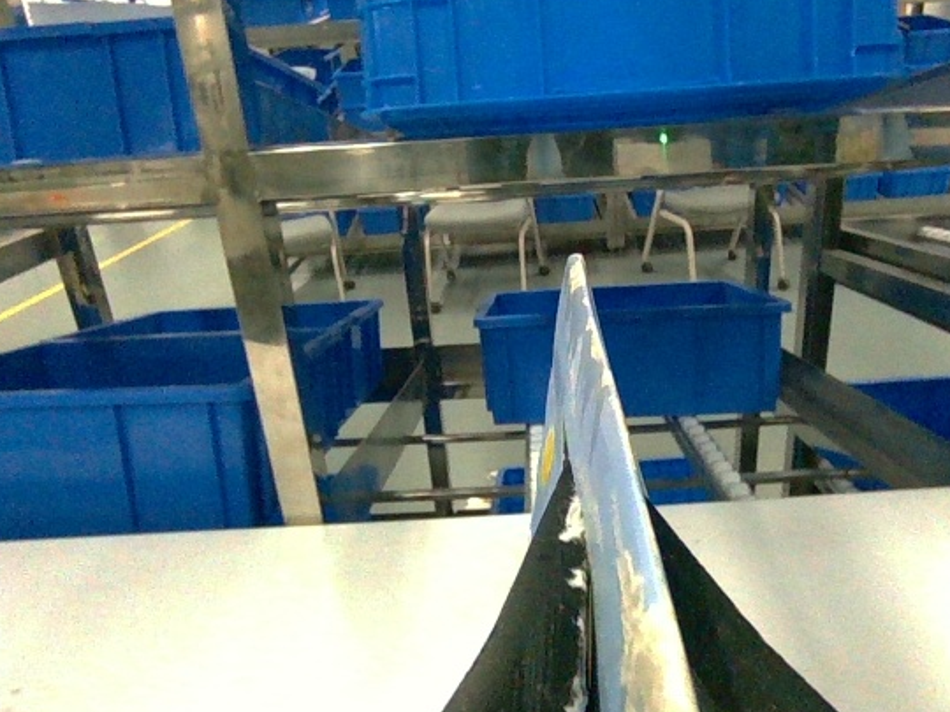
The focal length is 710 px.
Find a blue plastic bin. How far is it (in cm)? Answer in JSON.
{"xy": [694, 347], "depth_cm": 106.6}
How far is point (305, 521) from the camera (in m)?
0.667
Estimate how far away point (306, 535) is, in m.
0.650
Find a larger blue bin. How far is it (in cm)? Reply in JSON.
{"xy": [521, 11], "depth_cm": 51.6}
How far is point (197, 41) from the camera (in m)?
0.517
